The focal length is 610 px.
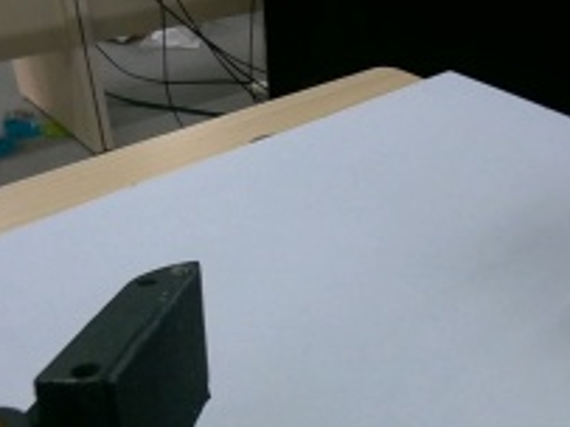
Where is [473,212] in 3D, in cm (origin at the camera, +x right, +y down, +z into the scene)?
(14.4, -0.1, 45.3)

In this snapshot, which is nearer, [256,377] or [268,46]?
[256,377]

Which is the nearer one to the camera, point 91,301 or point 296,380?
point 296,380

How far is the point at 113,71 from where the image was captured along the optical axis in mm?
2332

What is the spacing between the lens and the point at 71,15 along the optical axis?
5.391 feet

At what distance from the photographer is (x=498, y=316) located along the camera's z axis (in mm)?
359

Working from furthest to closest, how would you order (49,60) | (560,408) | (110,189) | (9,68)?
(9,68) > (49,60) > (110,189) > (560,408)

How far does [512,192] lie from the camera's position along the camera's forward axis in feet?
1.563

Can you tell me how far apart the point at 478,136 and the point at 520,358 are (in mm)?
283

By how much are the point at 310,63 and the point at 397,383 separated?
4.500 ft

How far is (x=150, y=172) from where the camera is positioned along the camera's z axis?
0.545 m

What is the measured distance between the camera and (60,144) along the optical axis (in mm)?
1921

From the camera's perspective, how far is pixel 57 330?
35.4 cm

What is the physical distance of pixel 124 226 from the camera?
1.441 feet

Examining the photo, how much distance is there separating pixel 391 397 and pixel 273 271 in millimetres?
123

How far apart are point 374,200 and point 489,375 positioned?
18.1cm

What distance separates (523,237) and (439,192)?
0.258ft

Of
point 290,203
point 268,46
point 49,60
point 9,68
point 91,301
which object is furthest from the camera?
point 9,68

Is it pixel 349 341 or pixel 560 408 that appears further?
pixel 349 341

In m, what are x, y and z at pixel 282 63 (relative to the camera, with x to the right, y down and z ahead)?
(-0.001, -0.374, 1.570)

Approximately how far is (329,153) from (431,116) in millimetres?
130

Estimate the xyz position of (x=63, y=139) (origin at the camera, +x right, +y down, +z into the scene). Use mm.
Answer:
(-664, -221, 1955)

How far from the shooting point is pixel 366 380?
0.317 m
